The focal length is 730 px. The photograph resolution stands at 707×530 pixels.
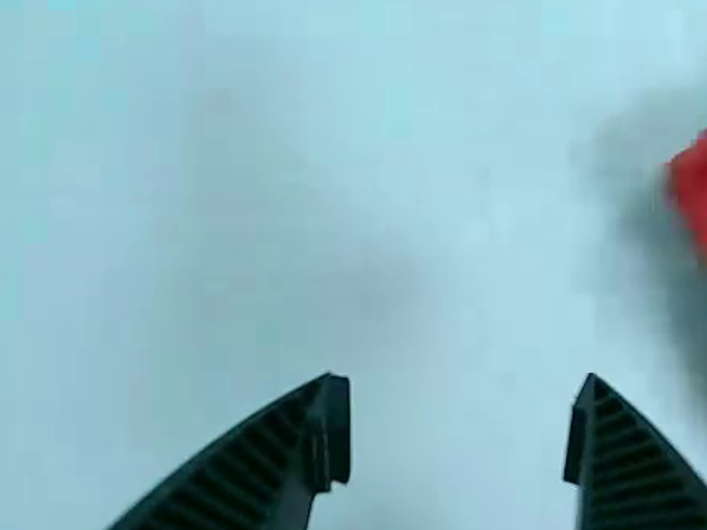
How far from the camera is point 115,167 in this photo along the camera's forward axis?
0.974ft

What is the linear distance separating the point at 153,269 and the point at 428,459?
0.13m

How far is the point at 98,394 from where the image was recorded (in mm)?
286

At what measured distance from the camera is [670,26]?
21.0cm

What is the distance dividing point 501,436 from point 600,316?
0.150ft

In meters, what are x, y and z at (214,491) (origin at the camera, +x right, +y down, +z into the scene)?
(-0.019, 0.031, 0.100)

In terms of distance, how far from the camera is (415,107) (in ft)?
0.79

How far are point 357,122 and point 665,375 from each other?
127 millimetres

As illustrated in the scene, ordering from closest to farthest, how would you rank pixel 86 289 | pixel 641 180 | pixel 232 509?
pixel 232 509 < pixel 641 180 < pixel 86 289

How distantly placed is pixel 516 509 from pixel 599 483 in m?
0.12

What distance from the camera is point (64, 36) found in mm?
319

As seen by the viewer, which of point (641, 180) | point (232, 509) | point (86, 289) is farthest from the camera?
point (86, 289)

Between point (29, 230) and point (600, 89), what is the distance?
232mm

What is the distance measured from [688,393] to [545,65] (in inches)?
4.15

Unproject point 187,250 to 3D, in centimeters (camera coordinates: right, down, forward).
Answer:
(-6.2, -0.5, 27.7)

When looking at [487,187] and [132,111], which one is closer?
[487,187]

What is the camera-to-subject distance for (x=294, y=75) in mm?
265

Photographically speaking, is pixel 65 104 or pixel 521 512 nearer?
pixel 521 512

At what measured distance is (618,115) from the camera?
0.699ft

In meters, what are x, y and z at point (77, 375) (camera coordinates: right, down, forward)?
(-0.109, 0.044, 0.292)

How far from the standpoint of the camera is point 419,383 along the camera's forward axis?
0.23 m

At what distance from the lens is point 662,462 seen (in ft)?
0.33

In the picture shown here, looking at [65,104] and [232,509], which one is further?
[65,104]
